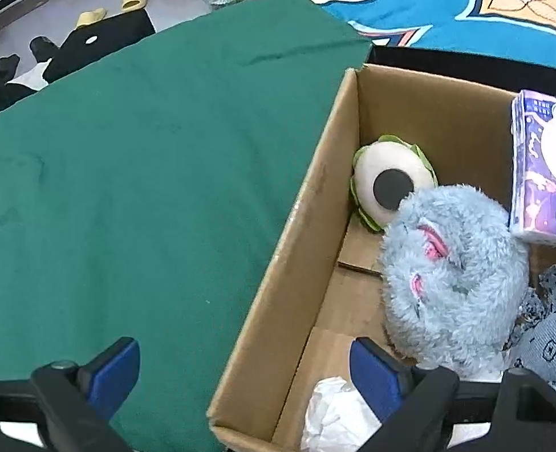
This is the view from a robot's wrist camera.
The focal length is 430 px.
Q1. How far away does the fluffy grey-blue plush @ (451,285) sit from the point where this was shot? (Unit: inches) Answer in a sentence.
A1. Its depth is about 6.9 inches.

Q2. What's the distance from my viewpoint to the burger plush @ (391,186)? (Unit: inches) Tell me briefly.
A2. About 8.9 inches.

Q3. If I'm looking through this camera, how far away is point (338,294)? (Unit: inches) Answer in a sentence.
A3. The depth is 9.4 inches.

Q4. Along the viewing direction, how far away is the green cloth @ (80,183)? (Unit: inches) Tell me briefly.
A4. Roughly 14.3 inches.

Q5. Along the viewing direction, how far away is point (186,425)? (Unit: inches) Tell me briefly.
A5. Close to 8.7 inches.

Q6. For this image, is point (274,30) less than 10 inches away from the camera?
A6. no

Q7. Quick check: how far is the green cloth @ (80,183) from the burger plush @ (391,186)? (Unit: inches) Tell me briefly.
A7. 11.1 inches or so.

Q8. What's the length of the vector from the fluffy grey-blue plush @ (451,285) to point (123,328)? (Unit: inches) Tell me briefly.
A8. roughly 8.2 inches

